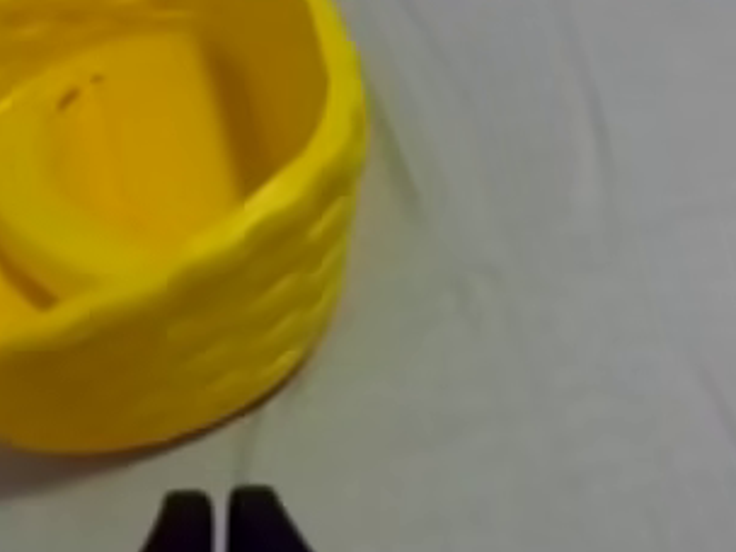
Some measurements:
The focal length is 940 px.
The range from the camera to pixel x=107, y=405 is 28 cm.
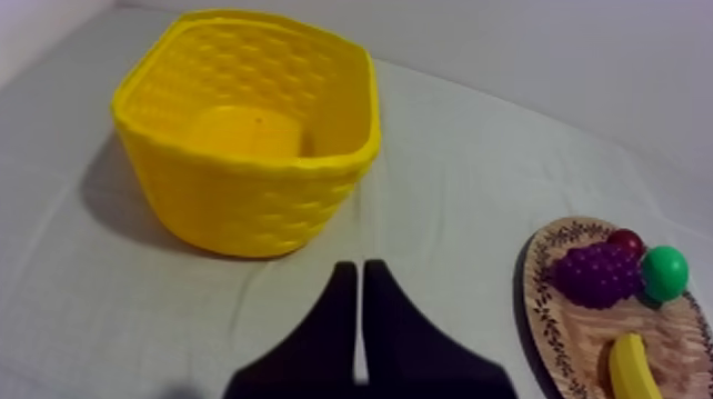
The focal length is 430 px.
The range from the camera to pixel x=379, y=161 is 50 cm.
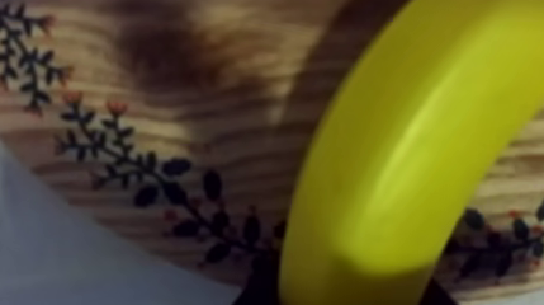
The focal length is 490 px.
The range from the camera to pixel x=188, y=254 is 14 cm.
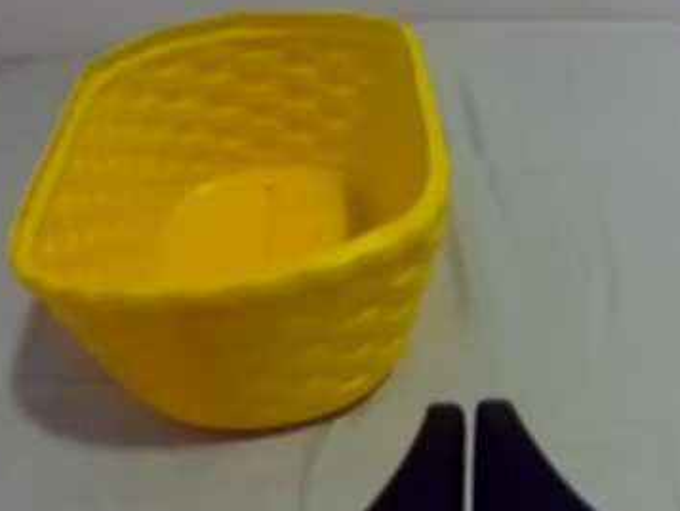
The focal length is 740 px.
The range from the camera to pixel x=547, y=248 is 44 cm.
